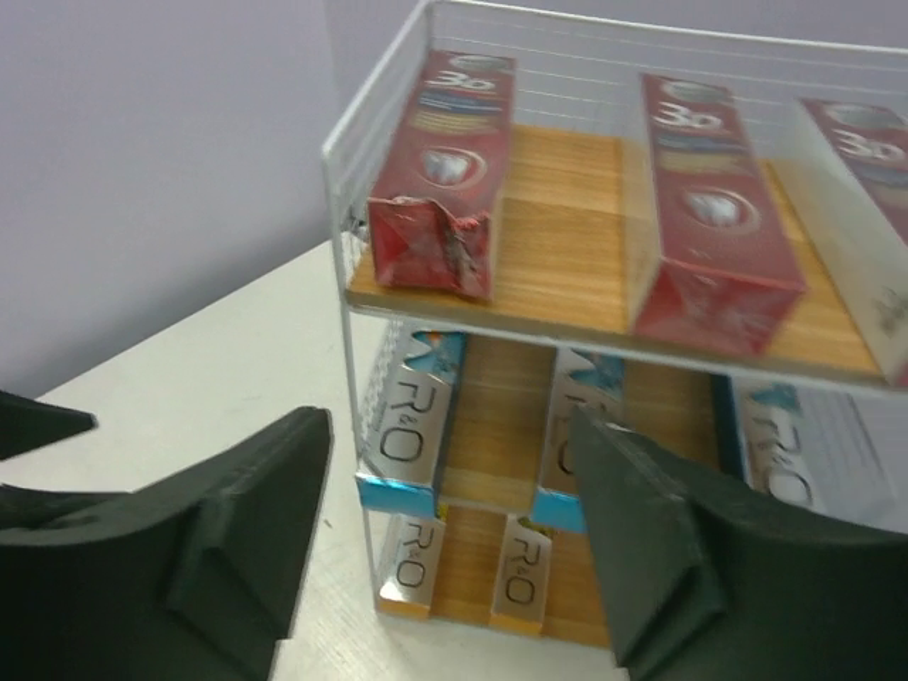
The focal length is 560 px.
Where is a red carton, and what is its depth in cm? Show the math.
Position in the image: (440, 187)
Endpoints: (385, 164), (505, 179)
Size in pixels = sqrt((505 - 385)^2 + (179 - 164)^2) = 121 px
True size ≈ 5.2 cm
Distance from the camera = focal length * true size / size in pixels = 560 * 5.2 / 121 = 24.1 cm
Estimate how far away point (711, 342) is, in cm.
23.0
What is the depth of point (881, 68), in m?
0.324
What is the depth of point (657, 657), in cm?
8.5
